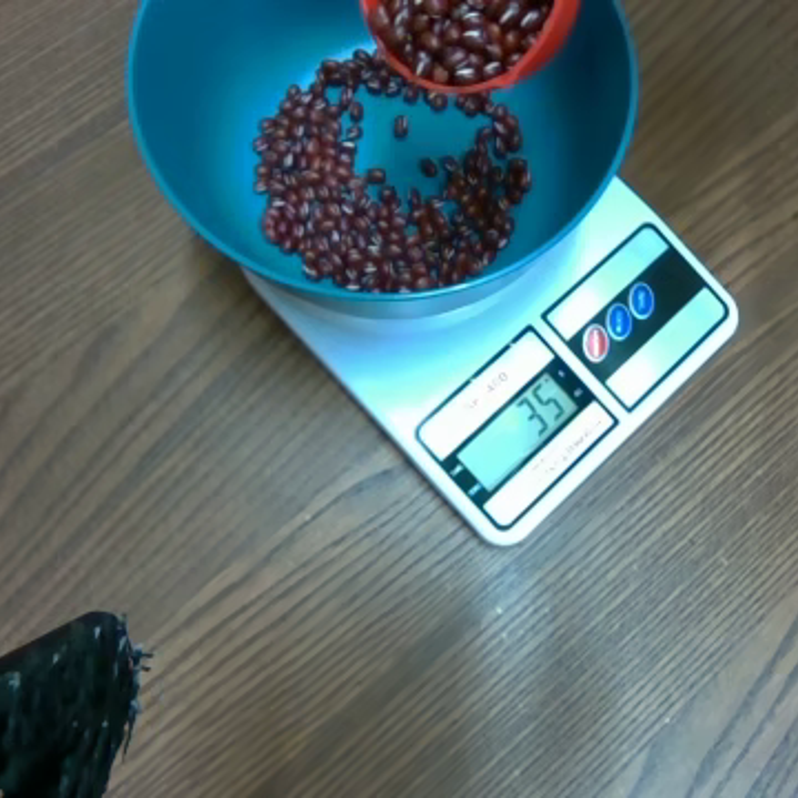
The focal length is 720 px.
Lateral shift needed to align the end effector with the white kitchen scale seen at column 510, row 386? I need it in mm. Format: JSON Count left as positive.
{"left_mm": -10}
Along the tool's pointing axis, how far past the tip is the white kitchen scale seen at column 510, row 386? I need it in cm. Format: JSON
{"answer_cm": 19.9}
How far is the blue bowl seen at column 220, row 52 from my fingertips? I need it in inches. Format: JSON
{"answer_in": 10.3}
